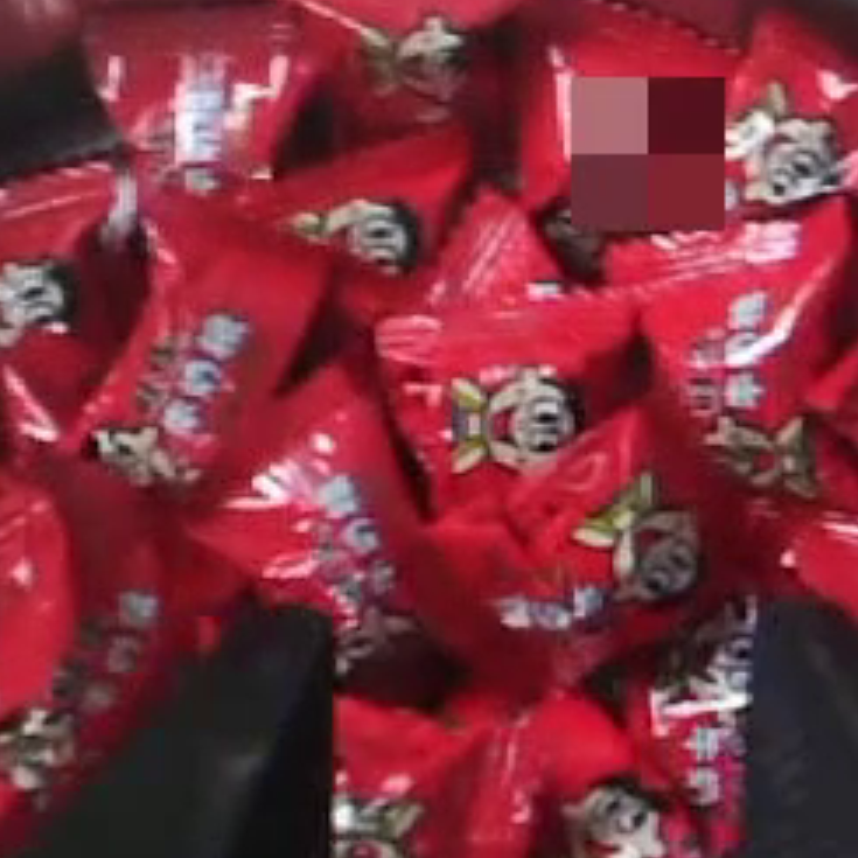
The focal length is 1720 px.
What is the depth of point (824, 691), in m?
0.101
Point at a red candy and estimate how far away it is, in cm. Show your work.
Location: (201, 89)
Opposite edges: (104, 103), (307, 96)
Apparent span = sqrt((307 - 104)**2 + (103 - 96)**2) = 203 px
Real span ~ 2.4 cm
Depth = focal length * real span / apparent span = 1720 * 2.4 / 203 = 20.3 cm
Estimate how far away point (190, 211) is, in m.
0.196
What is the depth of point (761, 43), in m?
0.196
